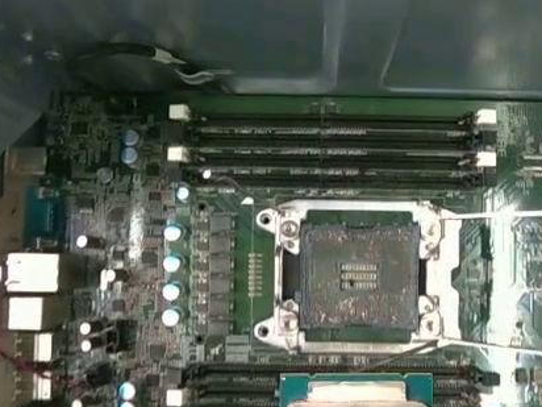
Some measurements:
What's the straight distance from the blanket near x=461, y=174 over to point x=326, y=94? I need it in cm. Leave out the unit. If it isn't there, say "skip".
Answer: skip
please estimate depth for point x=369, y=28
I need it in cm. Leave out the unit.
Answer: 19.4
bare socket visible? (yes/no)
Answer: Yes
